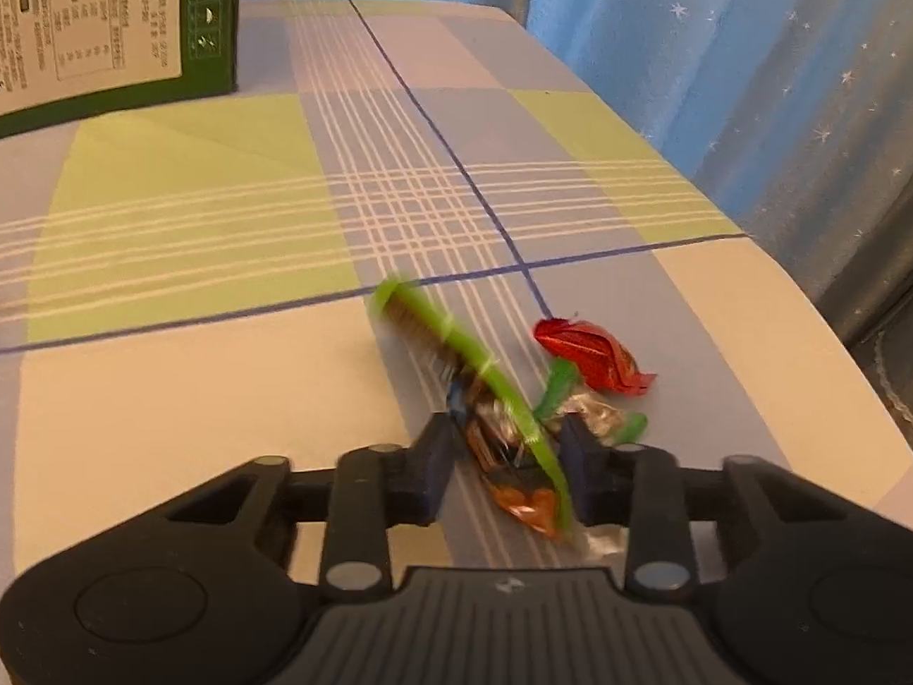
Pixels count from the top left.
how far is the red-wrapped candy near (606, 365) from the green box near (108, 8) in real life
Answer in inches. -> Looks like 13 in.
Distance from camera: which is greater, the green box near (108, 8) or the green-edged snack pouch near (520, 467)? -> I think the green box.
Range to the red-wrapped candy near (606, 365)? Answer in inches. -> Estimated at 8 in.
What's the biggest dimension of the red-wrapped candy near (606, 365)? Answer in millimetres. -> 44 mm or so.
